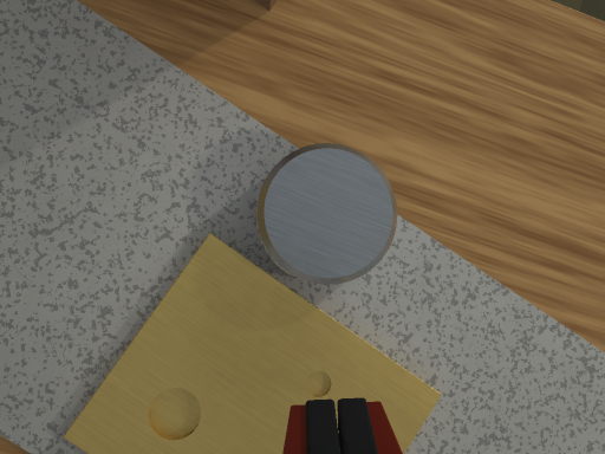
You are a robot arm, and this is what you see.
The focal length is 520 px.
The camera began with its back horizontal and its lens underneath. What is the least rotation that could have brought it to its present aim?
7°
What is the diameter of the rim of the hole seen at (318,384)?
0.6 inches
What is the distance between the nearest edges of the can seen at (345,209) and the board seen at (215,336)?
0.3 inches
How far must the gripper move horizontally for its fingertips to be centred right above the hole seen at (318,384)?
1.6 inches
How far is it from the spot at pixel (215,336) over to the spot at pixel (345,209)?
4.4 inches
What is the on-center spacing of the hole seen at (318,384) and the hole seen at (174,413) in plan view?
3.5 inches
